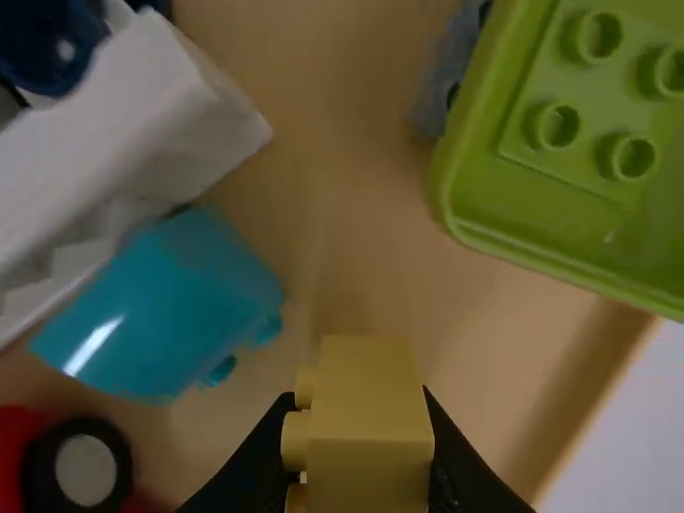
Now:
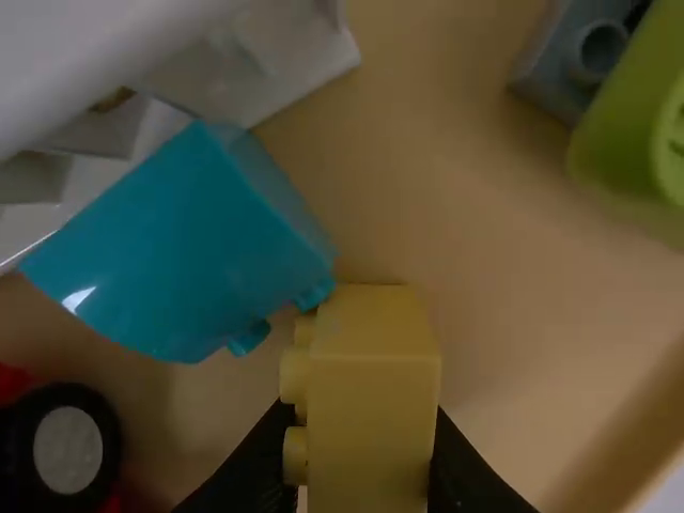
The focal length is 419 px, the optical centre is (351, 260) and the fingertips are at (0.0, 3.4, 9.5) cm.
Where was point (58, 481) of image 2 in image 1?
[80, 497]
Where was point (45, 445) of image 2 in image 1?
[66, 468]
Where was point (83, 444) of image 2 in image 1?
[99, 464]
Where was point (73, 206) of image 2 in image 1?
[61, 281]
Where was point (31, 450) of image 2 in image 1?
[54, 473]
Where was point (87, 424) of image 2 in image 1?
[99, 448]
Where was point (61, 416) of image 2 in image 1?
[76, 443]
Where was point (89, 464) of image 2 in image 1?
[105, 480]
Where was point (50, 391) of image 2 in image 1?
[66, 425]
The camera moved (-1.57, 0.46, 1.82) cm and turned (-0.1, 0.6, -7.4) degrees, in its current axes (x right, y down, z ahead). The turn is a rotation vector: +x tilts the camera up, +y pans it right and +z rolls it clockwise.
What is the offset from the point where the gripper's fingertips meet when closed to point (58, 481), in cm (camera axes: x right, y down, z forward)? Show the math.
Same point in image 1: (80, 497)
Lens distortion: small
Corrected for the turn = (80, 497) rotated by (0.1, -0.6, 7.4) degrees = (45, 460)
Shift in y = 460 - 481 = -21 px
Pixels from centre = 460 - 260 = 200 px
Depth = (focal length × move down - pixels from centre × move ahead) / shift = (419 × 0.46 - 200 × 1.82) / (-21) = (192.74 - 364) / (-21) = -171.26 / (-21) = 8.2 cm
Right of the camera = (x - centre x) × depth / focal length = (58 - 351) × 8.2 / 419 = -5.7 cm
Down from the camera = (y - centre y) × depth / focal length = (481 - 260) × 8.2 / 419 = 4.3 cm
From the fingertips = (right, down, depth) - fingertips = (-5.7, 4.3, 8.2) - (0.0, 3.4, 9.5) = (-5.7, 0.9, -1.3) cm
Would the fingertips close on that exact spot? no
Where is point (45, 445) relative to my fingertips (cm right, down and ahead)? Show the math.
Same point in image 1: (66, 468)
Lens distortion: small
Corrected for the turn = (66, 468) rotated by (0.1, -0.6, 7.4) degrees = (35, 430)
Shift in y = 430 - 445 = -15 px
Pixels from centre = 430 - 260 = 170 px
Depth = (focal length × move down - pixels from centre × move ahead) / shift = (419 × 0.46 - 170 × 1.82) / (-15) = (192.74 - 309.4) / (-15) = -116.66 / (-15) = 7.8 cm
Right of the camera = (x - centre x) × depth / focal length = (45 - 351) × 7.8 / 419 = -5.7 cm
Down from the camera = (y - centre y) × depth / focal length = (445 - 260) × 7.8 / 419 = 3.4 cm
From the fingertips = (right, down, depth) - fingertips = (-5.7, 3.4, 7.8) - (0.0, 3.4, 9.5) = (-5.7, 0.0, -1.7) cm
Would the fingertips close on that exact spot? no
